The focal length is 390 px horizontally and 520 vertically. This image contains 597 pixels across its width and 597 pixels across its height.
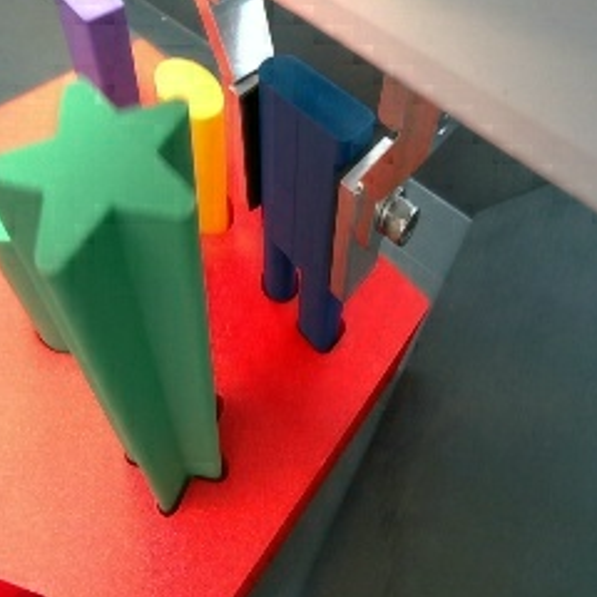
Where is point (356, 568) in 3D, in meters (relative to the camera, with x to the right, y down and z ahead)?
(0.024, 0.085, 0.161)

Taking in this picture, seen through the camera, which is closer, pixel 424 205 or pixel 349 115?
pixel 349 115

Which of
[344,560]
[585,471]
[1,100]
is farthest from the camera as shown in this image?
[1,100]

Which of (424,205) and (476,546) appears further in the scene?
(424,205)

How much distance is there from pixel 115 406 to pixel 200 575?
6.4 cm

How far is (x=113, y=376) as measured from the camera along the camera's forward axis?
8.2cm

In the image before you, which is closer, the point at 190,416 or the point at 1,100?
the point at 190,416

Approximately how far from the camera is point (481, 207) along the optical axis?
11.25 inches

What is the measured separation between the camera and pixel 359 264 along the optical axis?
0.135m

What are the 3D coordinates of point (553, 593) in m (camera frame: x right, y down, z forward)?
(0.076, 0.066, 0.116)

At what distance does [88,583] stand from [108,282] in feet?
0.300

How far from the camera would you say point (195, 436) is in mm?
116

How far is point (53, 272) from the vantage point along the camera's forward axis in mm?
58

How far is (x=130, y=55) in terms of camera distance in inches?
8.14

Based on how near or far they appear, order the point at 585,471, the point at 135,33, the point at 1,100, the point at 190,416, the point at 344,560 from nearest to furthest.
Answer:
the point at 190,416, the point at 585,471, the point at 344,560, the point at 1,100, the point at 135,33

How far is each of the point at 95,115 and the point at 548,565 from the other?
15.4 centimetres

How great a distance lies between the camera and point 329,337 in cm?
17.0

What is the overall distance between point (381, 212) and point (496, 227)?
0.576ft

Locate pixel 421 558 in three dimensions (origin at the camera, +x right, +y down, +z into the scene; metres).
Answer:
(0.046, 0.074, 0.146)

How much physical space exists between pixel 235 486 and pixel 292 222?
76 millimetres

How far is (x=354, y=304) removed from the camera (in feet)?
0.618

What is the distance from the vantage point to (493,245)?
0.813ft

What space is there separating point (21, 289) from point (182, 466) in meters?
0.075
